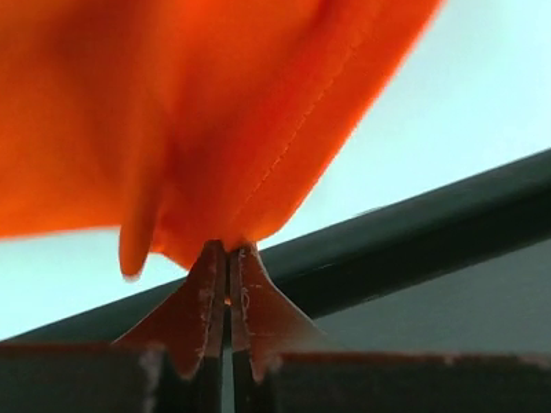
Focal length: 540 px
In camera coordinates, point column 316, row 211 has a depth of 171 mm.
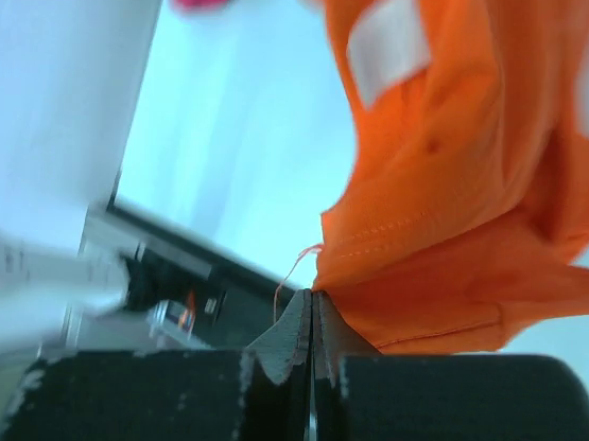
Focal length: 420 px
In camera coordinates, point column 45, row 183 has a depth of 788 mm.
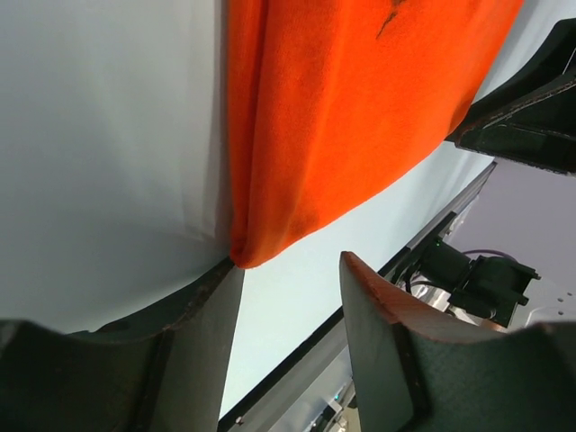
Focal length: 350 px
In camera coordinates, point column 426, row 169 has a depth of 317 mm.
